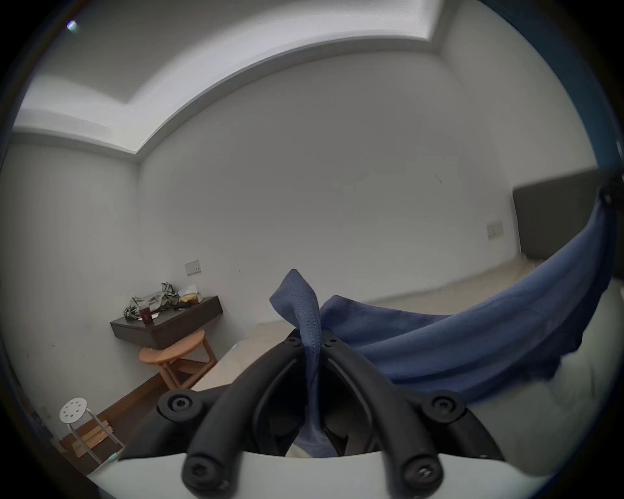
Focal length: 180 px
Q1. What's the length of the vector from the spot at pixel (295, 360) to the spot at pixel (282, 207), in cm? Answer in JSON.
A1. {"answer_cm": 106.7}

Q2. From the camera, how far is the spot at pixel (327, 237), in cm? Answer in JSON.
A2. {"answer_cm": 105.4}

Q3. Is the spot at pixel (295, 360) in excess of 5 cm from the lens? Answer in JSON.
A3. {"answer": true}

